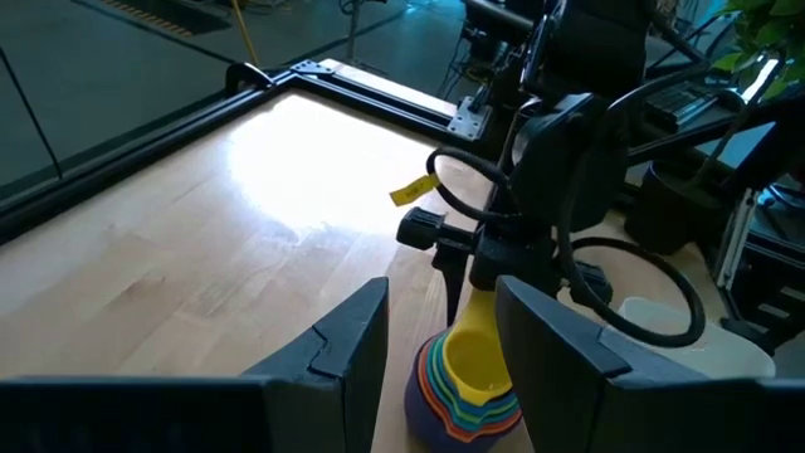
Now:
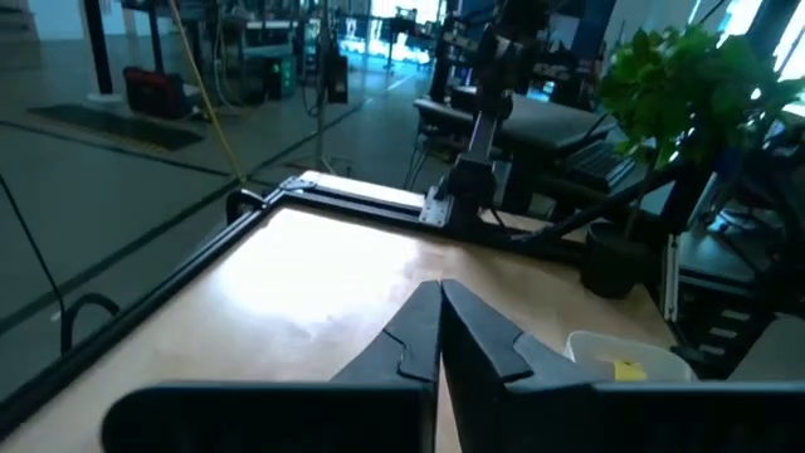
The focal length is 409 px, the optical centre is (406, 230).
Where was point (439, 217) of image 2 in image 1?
[471, 129]
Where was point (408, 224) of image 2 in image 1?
[433, 132]
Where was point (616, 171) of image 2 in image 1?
[688, 110]
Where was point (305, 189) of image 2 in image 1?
[320, 75]
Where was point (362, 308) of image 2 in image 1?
[363, 220]
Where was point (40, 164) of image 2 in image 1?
[55, 28]
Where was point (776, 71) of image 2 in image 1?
out of view
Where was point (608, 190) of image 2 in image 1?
[675, 128]
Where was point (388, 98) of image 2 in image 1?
[432, 10]
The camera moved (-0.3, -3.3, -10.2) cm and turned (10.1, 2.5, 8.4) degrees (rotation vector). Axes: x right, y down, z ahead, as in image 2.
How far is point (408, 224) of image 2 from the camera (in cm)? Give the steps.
Match in image 1: (433, 132)
Lens distortion: small
Corrected for the turn = (433, 132) rotated by (-10.1, -2.5, -8.4) degrees = (406, 204)
Disparity in y = 204 - 224 = -20 px
Pixels from centre = 204 - 230 = -26 px
Depth = (focal length × move down - pixels from centre × move ahead) / disparity = (409 × (-3.3) - (-26) × (-10.2)) / (-20) = (-1349.7 - 265.2) / (-20) = -1614.9 / (-20) = 80.7 cm
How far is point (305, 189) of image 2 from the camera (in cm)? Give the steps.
Match in image 1: (320, 75)
Lens distortion: small
Corrected for the turn = (320, 75) rotated by (-10.1, -2.5, -8.4) degrees = (290, 166)
Disparity in y = 166 - 189 = -23 px
Pixels from centre = 166 - 230 = -64 px
Depth = (focal length × move down - pixels from centre × move ahead) / disparity = (409 × (-3.3) - (-64) × (-10.2)) / (-23) = (-1349.7 - 652.8) / (-23) = -2002.5 / (-23) = 87.1 cm
